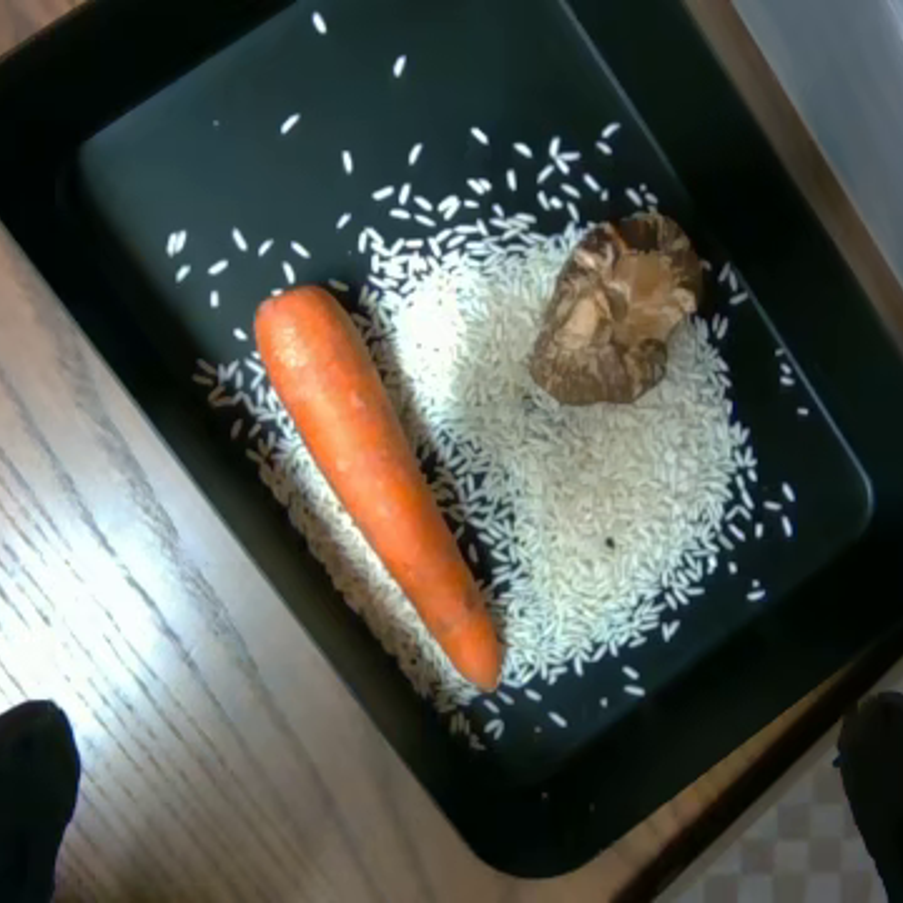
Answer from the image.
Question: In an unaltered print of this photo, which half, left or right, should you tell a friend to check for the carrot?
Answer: left

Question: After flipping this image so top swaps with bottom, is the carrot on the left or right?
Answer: left

